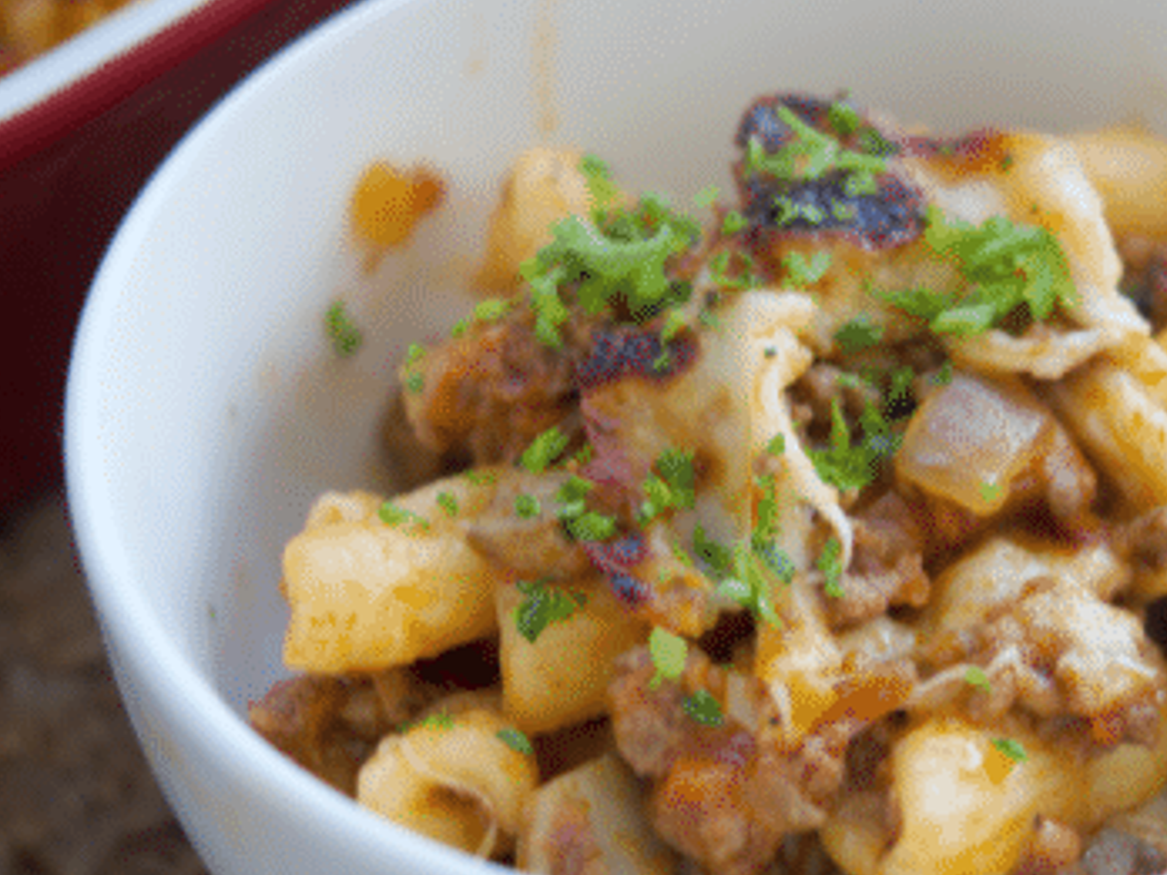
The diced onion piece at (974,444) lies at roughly 28.2cm from the camera.
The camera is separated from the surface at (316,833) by 25.1cm.
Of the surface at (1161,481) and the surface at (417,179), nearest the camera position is the surface at (1161,481).
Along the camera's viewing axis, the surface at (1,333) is 34.1cm out.
